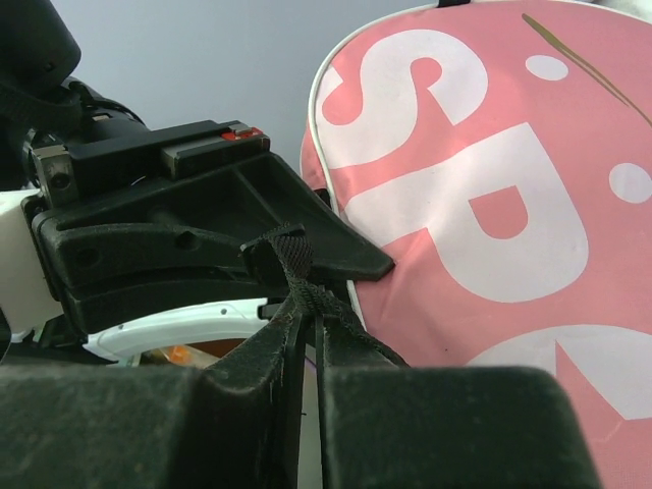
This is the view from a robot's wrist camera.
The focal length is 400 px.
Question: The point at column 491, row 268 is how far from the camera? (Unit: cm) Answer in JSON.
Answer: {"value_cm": 16}

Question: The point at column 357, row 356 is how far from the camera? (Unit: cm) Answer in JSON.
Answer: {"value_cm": 8}

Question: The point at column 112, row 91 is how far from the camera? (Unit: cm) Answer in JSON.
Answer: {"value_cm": 50}

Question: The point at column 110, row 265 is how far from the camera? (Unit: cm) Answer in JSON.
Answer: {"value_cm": 14}

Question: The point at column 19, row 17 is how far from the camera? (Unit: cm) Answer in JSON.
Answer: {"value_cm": 15}

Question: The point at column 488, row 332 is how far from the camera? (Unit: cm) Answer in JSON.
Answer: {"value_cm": 15}

